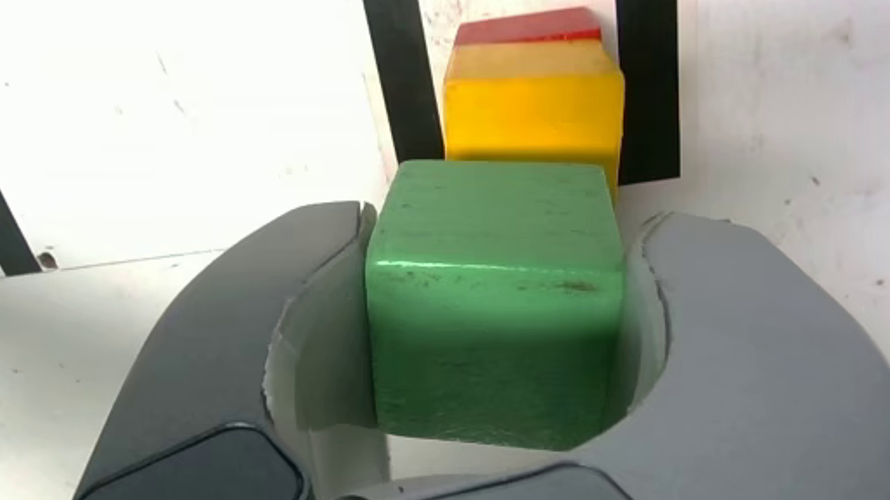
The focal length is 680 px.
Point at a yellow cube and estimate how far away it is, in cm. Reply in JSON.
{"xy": [532, 118], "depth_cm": 15.4}
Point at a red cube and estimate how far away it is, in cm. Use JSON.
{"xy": [525, 28], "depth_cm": 19.5}
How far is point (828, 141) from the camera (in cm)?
22.2
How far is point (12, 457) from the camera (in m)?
0.369
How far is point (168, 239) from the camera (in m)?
0.283
